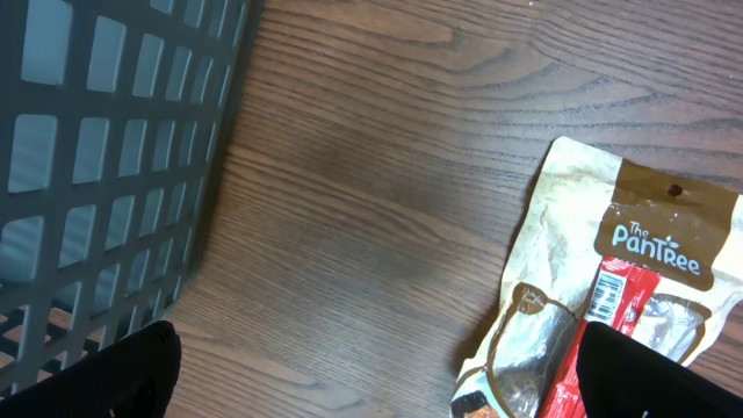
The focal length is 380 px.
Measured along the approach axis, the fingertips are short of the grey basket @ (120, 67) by 8 cm.
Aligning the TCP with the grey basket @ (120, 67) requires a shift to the left.
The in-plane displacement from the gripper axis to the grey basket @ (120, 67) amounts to 9 cm left and 6 cm up.
